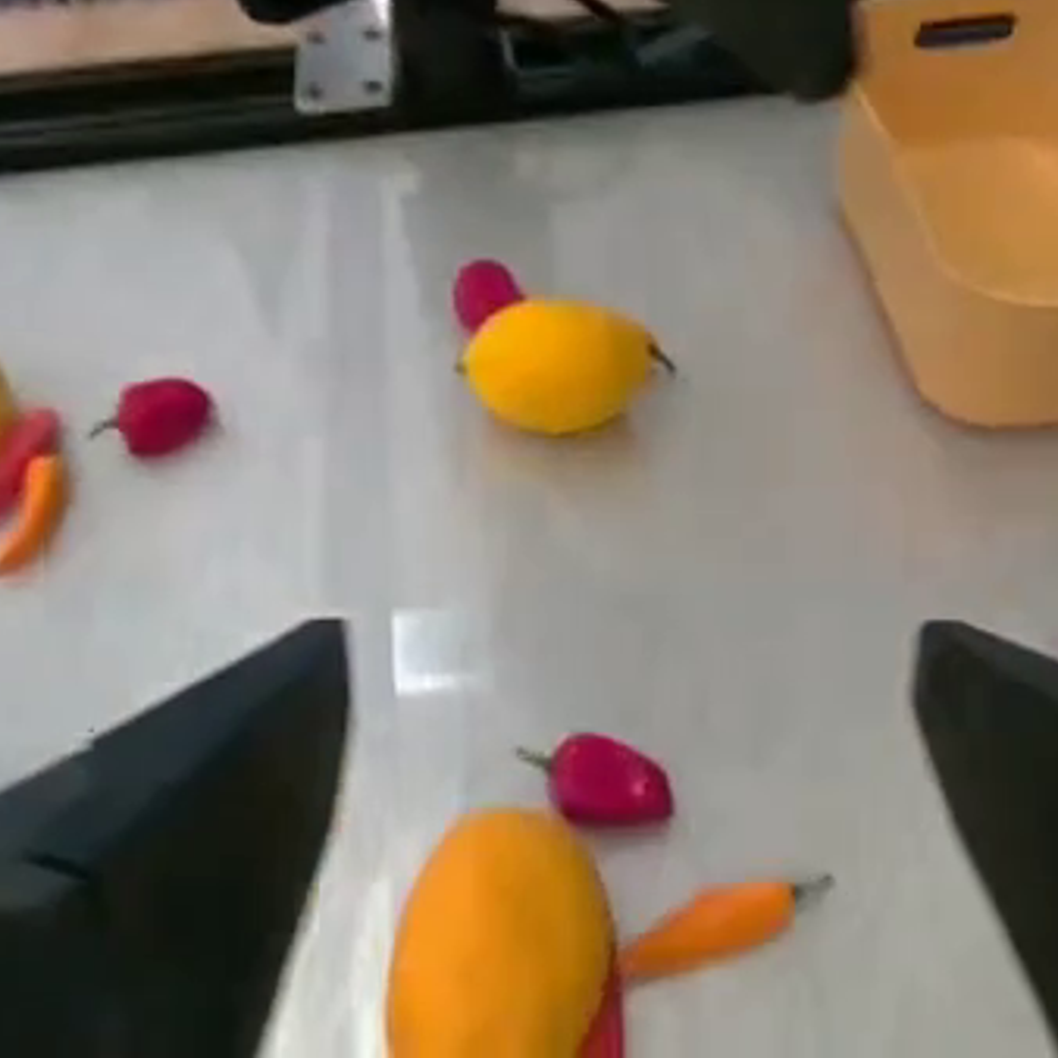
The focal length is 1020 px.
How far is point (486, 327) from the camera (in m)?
0.398
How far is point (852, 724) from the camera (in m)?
0.329
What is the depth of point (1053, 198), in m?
0.477
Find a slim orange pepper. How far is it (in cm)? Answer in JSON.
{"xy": [48, 477], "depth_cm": 39.6}
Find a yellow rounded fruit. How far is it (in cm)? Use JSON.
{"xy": [505, 928], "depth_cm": 24.7}
